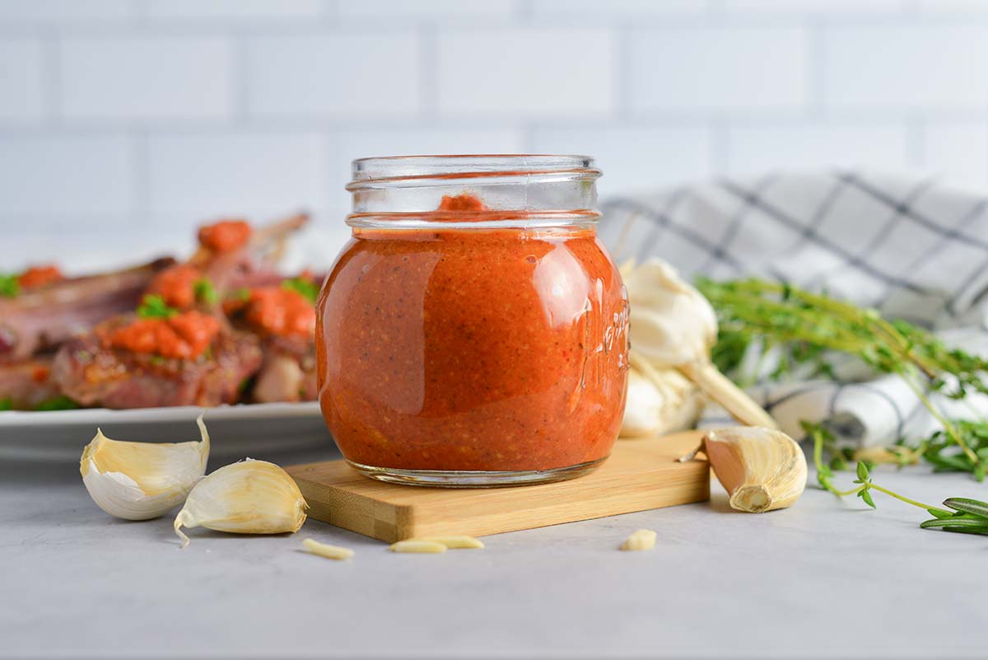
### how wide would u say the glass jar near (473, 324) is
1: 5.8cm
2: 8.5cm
2

